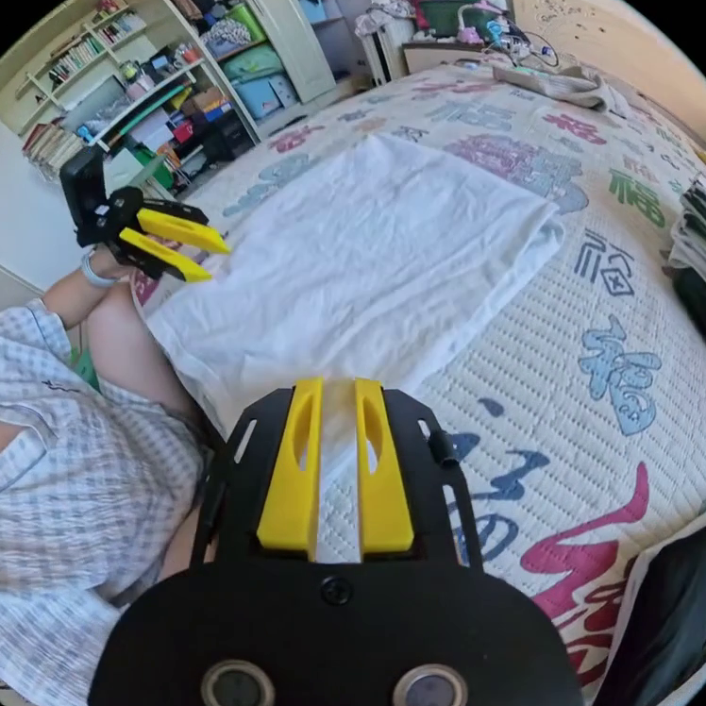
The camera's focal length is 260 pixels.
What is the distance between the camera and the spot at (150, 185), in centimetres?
127.9
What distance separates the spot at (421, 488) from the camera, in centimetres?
6.7
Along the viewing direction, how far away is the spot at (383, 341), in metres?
0.195
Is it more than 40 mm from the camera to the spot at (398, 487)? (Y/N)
Y.
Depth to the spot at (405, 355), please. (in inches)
7.3
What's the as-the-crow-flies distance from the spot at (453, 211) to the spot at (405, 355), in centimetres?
16.2
